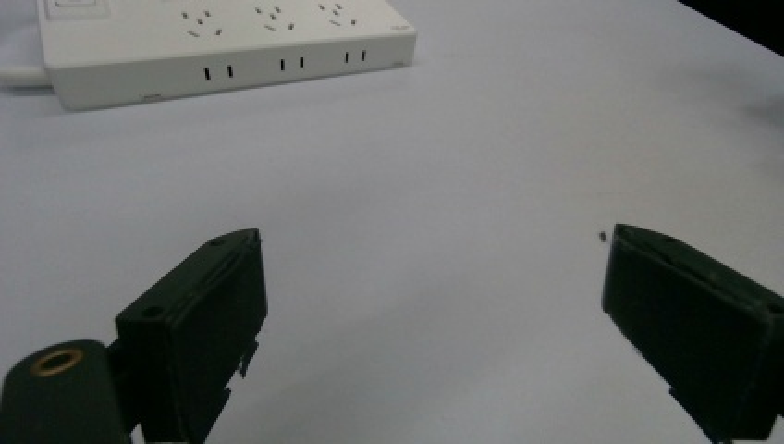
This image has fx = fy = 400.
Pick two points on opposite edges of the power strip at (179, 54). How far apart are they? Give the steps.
Real size ≈ 20.9 cm
Endpoints: (45, 54), (411, 54)
Apparent size = 411 - 45 = 366 px
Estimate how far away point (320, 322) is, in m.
0.156
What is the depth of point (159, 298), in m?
0.064
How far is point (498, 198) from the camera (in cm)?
22.0
